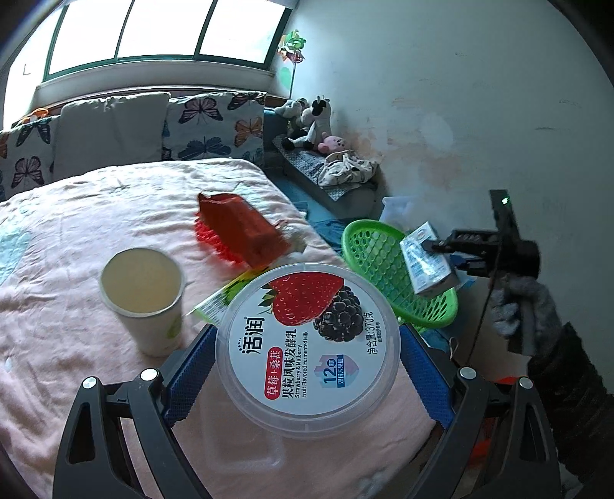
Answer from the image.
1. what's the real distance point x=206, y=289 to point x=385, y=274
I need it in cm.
44.4
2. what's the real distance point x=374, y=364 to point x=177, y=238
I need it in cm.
30.0
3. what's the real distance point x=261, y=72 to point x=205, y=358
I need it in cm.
217.5
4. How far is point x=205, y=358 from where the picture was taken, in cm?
9.2
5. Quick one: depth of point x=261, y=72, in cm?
149.2
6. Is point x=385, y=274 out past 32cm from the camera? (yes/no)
Yes.
